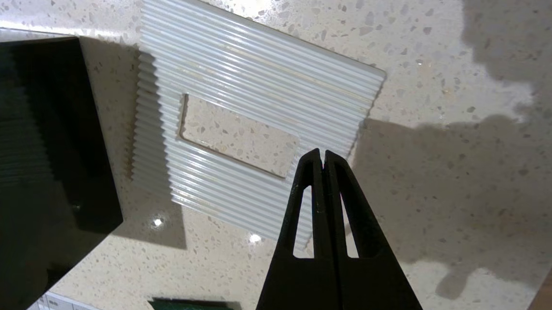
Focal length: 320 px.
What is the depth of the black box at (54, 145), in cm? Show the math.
Actual size ≈ 13.9 cm
Opposite edges: (54, 38), (54, 284)
Apparent size = 284 − 38 = 246 px
Depth = focal length × actual size / apparent size = 320 × 13.9 / 246 = 18.1 cm
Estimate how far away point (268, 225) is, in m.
0.211
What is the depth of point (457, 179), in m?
0.172
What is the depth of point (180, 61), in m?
0.171
